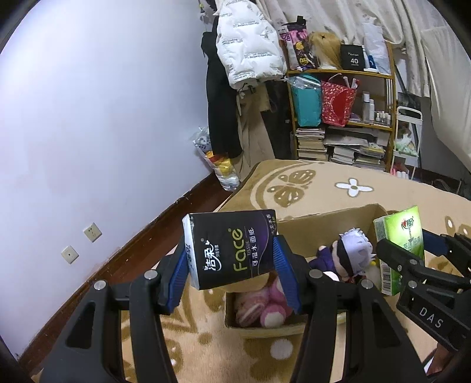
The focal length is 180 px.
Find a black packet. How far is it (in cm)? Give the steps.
Position in the image: (229, 246)
Endpoints: (228, 211), (234, 282)
Span in pixels = √((234 − 228)² + (282 − 211)²) = 71 px
Physical span ≈ 4.3 cm
Depth = focal length × physical span / span in pixels = 180 × 4.3 / 71 = 10.9 cm
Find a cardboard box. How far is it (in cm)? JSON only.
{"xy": [306, 233], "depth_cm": 25.5}
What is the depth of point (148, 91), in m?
0.850
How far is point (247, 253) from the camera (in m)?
0.106
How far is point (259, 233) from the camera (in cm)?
11.2
